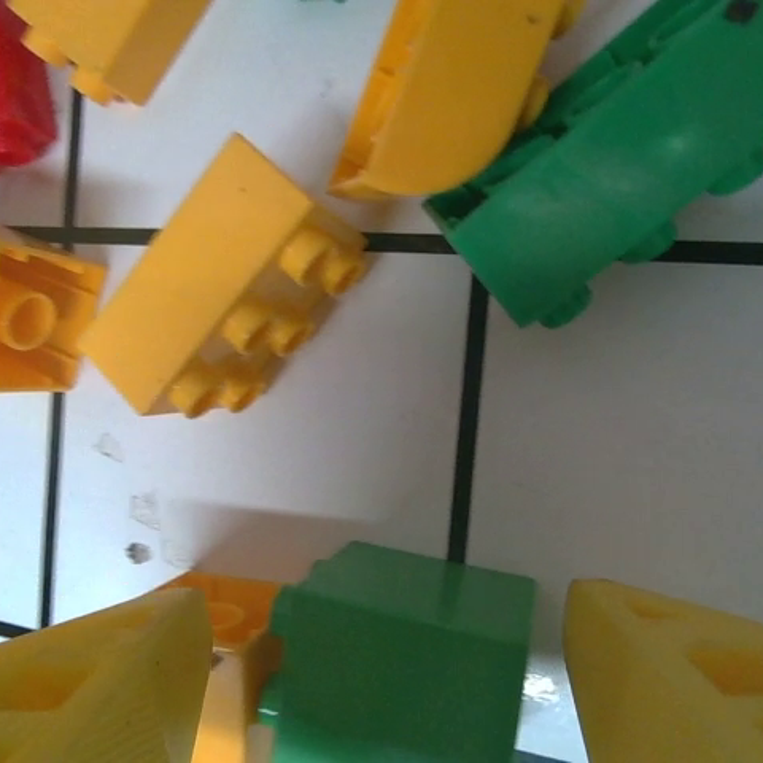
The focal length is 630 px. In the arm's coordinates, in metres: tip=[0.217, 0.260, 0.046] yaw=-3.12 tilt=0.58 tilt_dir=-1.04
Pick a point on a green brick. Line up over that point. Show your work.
Green brick: at (407, 644)
Going straight down, the gripper lands at: (383, 619)
Offset right in the picture ≈ 0.004 m
Offset up in the picture ≈ -0.003 m
Picture right, in the arm's axes = (cos(yaw), sin(yaw)) = (cos(-3.12), sin(-3.12)) = (-1.000, -0.022)
Picture up, in the arm's axes = (-sin(yaw), cos(yaw)) = (0.022, -1.000)
Move = offset right · picture right + offset up · picture up = 0.004 · (-1.000, -0.022) + (-0.003) · (0.022, -1.000) = (-0.004, 0.003) m
New position = tip + move = (0.217, 0.260) + (-0.004, 0.003) = (0.213, 0.263) m
Distance to move = √((-0.004)² + 0.003²) = 0.005 m
Lined up before moving (within 0.02 m)? 0.005 < 0.02, so yes
